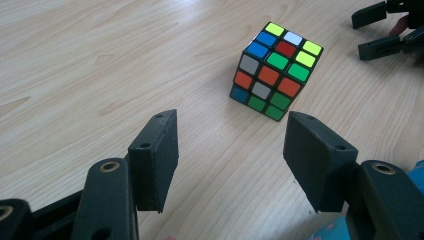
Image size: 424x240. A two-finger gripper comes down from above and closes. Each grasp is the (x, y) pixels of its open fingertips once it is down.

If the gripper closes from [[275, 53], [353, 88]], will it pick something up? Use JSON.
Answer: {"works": false, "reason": "finger_hits_object"}

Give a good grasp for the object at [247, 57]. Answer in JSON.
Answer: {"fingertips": [[236, 56], [310, 94]]}

